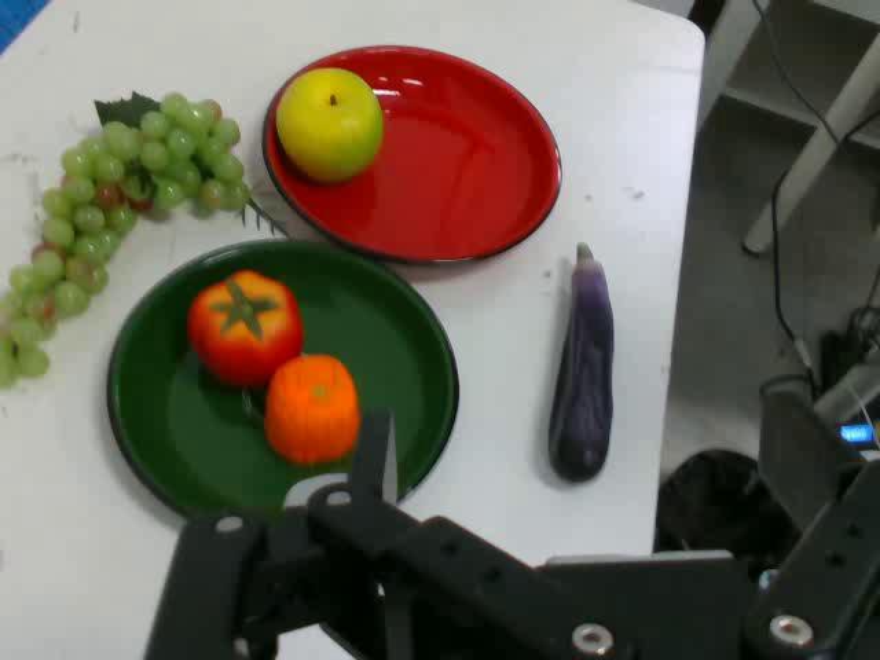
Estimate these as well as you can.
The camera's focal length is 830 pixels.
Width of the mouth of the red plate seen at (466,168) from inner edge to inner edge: 9.0 inches
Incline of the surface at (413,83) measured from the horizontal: 38 degrees
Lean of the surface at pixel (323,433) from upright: 28 degrees
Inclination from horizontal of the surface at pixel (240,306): 3 degrees
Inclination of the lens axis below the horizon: 55 degrees
